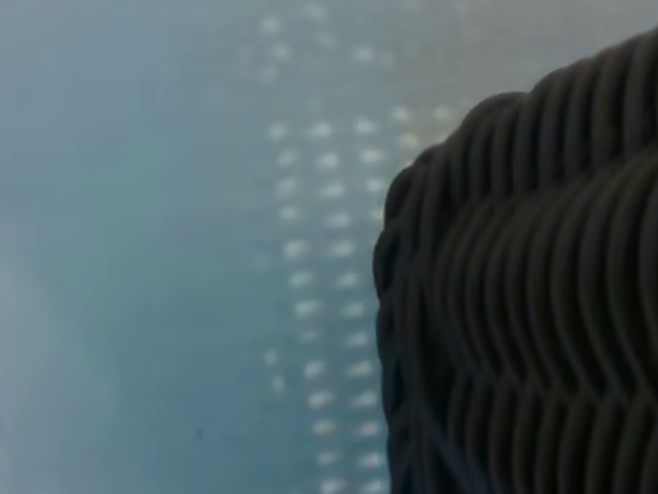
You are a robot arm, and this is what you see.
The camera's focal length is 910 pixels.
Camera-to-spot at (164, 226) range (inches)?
7.7 inches
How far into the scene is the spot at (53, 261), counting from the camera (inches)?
7.1 inches
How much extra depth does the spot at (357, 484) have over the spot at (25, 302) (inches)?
1.4 inches
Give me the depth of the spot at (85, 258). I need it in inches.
7.3 inches
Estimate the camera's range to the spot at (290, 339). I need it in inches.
8.2 inches
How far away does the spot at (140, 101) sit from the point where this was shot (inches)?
7.7 inches
